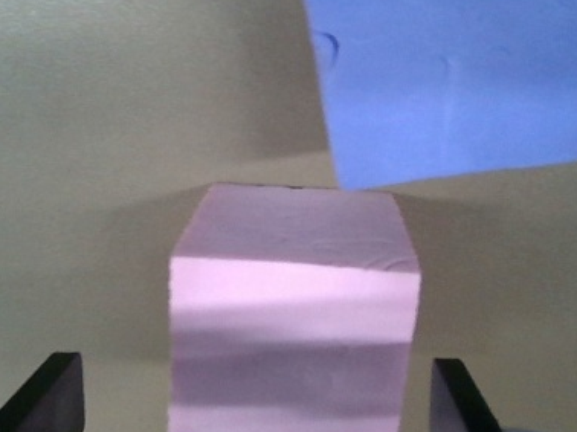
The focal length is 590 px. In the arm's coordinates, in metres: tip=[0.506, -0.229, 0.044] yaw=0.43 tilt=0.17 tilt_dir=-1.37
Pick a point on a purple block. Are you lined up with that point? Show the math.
Purple block: at (295, 280)
Going straight down, the gripper lands at: (257, 387)
Gap right in the image ≈ 0.011 m
Gap up in the image ≈ 0.038 m
Image right, in the arm's axes = (cos(yaw), sin(yaw)) = (cos(0.43), sin(0.43)) = (0.909, 0.417)
Image up, in the arm's axes = (-sin(yaw), cos(yaw)) = (-0.417, 0.909)
Move = gap right * image right + gap up * image up = 0.011 * (0.909, 0.417) + 0.038 * (-0.417, 0.909) = (-0.006, 0.039) m
New position = tip + move = (0.506, -0.229) + (-0.006, 0.039) = (0.500, -0.190) m
Distance to move = sqrt((-0.006)^2 + 0.039^2) = 0.039 m
Lined up (within 0.02 m)? 0.039 >= 0.02, so no
